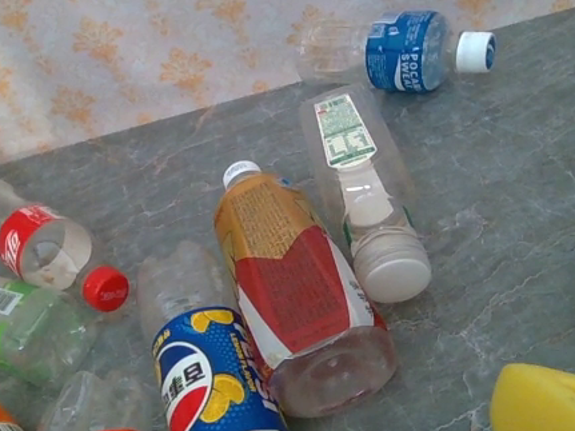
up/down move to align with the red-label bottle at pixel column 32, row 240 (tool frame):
Down 0.133 meters
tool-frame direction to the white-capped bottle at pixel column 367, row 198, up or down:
Down
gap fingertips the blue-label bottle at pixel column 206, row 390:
0.169 meters
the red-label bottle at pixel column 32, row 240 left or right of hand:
Left
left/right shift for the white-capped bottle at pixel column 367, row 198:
Right 0.082 meters
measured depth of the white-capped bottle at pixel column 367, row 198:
0.313 meters
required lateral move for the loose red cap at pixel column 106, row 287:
Left
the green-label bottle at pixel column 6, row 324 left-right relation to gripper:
Left
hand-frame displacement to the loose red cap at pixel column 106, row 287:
Left 0.086 meters / down 0.142 meters / forward 0.225 meters
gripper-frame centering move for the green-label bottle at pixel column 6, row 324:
Left 0.149 meters / down 0.155 meters
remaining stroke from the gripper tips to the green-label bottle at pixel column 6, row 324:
0.201 meters
